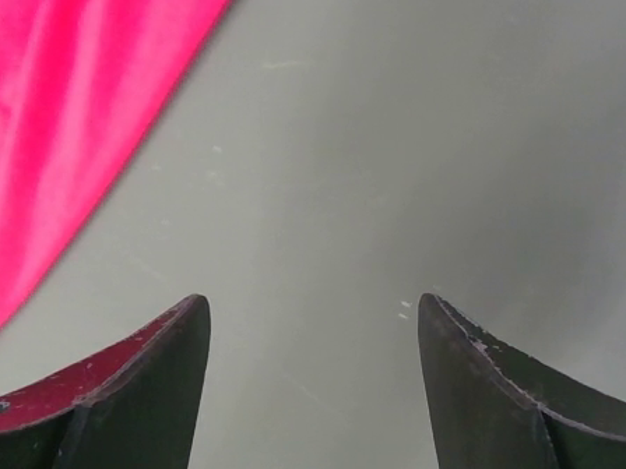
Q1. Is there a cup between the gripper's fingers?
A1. No

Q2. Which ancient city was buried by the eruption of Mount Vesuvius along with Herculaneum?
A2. Pompeii was buried along with Herculaneum when Mount Vesuvius erupted in AD 79.

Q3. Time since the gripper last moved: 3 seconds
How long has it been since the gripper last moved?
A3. 3 seconds

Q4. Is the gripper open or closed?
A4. Open

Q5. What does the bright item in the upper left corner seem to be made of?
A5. Fabric

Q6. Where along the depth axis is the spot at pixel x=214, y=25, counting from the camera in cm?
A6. 24.5 cm.

